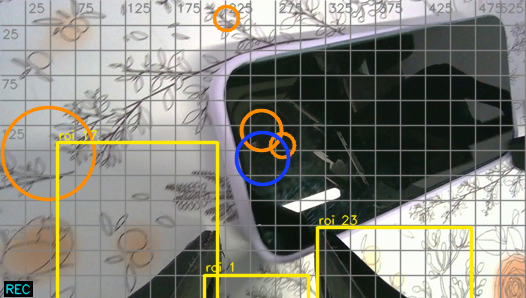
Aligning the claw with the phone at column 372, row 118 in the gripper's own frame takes 1.7 inches to the right and 1.4 inches up.
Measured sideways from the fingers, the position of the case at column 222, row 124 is 0.6 inches to the left.
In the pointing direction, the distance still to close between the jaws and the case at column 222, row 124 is 0.5 inches.
